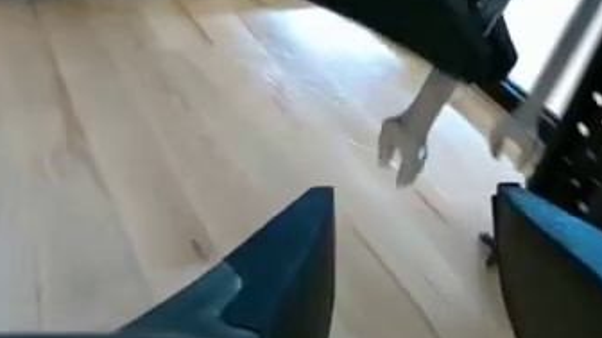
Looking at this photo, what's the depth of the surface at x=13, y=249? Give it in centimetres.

33.4

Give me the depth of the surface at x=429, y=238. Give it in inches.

15.4

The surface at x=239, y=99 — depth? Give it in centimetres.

47.6

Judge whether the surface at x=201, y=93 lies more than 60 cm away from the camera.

no

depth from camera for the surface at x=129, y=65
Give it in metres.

0.484

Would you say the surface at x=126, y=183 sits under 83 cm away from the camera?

yes

